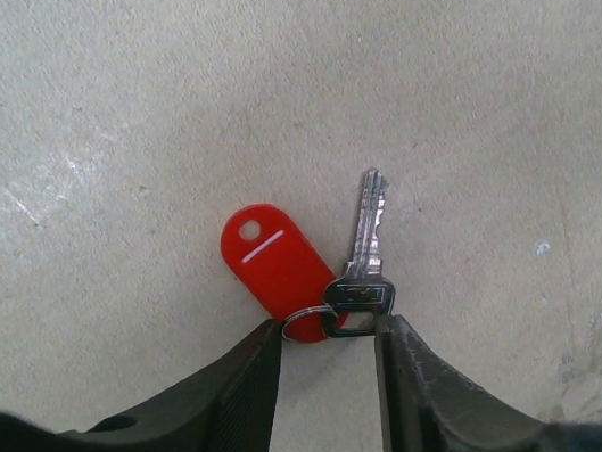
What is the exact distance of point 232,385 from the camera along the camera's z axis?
0.092 m

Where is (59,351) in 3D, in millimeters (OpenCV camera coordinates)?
(-67, 35, 144)

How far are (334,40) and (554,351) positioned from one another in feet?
0.445

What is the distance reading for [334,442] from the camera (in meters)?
0.168

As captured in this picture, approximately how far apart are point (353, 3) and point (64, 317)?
11.5 cm

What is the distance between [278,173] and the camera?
13.8cm

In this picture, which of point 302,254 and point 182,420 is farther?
point 302,254

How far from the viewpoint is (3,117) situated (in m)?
0.126

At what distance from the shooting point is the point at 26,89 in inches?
4.90

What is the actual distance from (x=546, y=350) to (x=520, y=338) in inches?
0.55

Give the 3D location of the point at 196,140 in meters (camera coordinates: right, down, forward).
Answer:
(-0.027, -0.022, 0.133)

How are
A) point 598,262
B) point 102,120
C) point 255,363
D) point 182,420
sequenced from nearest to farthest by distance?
1. point 182,420
2. point 255,363
3. point 102,120
4. point 598,262

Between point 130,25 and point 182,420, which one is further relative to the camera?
point 130,25

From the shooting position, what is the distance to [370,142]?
0.140 meters

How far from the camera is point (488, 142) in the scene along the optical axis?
0.145 metres

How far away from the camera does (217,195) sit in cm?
13.8

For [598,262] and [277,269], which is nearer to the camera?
[277,269]

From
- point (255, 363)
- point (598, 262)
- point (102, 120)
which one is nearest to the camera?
point (255, 363)

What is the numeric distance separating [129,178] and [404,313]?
92mm

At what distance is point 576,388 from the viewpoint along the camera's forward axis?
17.9 centimetres

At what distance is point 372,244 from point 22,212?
9.3 cm

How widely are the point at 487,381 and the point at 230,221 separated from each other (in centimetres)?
11.0

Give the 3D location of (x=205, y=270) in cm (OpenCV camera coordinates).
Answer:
(-2.7, 1.3, 14.3)
